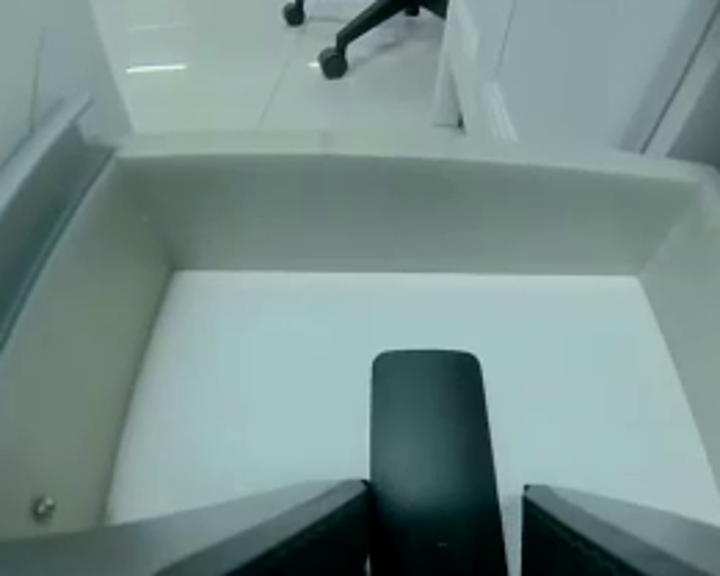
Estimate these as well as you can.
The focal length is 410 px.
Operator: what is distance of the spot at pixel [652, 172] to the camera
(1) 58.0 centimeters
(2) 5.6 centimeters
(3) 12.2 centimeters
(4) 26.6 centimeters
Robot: (3) 12.2 centimeters
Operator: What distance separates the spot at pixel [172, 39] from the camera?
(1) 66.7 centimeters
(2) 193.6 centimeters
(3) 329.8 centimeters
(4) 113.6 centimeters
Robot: (4) 113.6 centimeters
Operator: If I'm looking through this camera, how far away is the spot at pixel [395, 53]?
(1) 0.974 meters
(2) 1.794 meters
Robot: (1) 0.974 meters
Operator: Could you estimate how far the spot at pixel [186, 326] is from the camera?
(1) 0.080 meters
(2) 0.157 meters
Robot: (2) 0.157 meters
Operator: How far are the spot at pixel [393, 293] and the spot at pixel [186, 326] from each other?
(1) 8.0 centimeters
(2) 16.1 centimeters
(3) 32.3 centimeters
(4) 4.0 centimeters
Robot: (1) 8.0 centimeters
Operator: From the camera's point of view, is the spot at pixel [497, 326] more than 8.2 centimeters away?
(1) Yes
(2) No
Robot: (1) Yes
